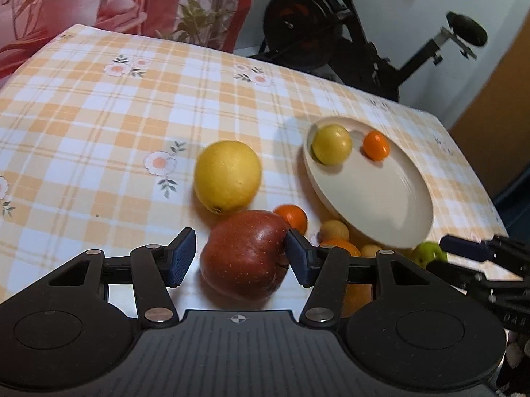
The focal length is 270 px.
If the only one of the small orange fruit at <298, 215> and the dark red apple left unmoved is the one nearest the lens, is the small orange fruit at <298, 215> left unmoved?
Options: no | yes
no
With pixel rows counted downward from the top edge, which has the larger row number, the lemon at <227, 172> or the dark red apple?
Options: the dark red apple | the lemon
the dark red apple
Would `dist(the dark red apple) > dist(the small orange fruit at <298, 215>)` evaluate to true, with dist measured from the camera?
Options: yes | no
no
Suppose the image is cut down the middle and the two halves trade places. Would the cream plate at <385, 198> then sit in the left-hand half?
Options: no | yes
yes
